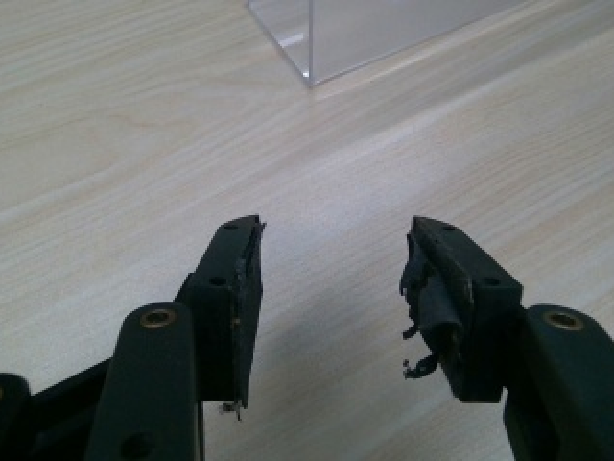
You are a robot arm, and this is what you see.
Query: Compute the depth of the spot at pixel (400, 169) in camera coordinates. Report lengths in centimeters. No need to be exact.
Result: about 16 centimeters
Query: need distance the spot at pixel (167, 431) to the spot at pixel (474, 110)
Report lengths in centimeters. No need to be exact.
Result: about 16 centimeters
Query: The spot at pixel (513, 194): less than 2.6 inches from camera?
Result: no
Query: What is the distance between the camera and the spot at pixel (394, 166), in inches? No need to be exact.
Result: about 6 inches
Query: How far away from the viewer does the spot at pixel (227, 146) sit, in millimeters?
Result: about 161 millimeters
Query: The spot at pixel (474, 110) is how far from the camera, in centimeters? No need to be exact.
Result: about 17 centimeters
